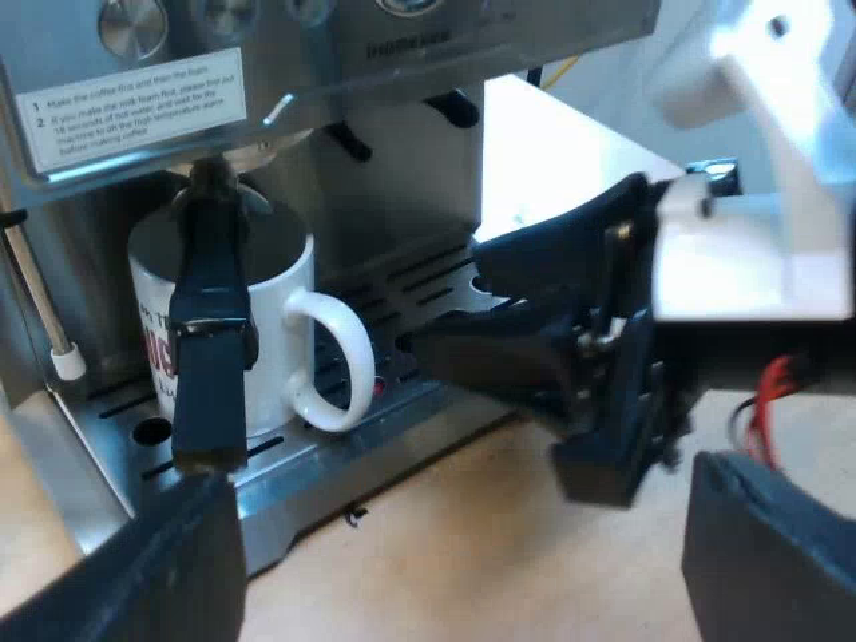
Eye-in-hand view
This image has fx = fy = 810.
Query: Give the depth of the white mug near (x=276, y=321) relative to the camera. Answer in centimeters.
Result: ~35.8 cm
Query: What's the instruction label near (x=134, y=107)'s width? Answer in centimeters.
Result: ~2.4 cm
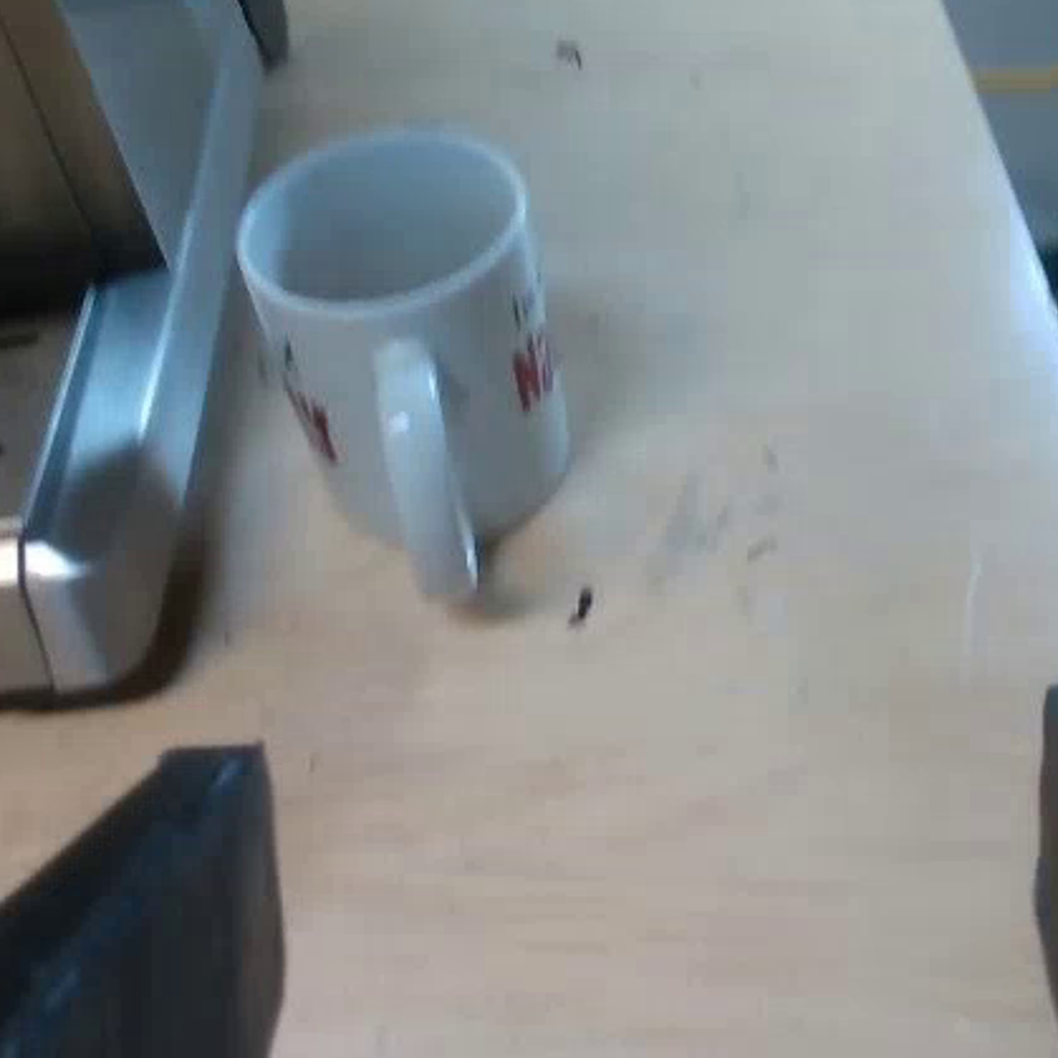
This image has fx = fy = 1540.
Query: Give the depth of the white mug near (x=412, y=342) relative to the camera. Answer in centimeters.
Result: ~40.9 cm
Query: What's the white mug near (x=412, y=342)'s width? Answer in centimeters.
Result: ~7.6 cm
